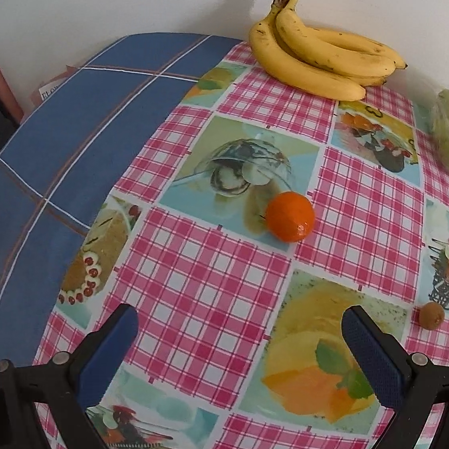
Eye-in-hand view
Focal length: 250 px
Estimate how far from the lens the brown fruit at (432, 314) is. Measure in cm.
15.1 cm

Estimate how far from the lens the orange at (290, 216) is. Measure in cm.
17.1 cm

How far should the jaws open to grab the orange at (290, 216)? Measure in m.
0.037 m

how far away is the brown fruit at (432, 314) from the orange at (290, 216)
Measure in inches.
6.0 in

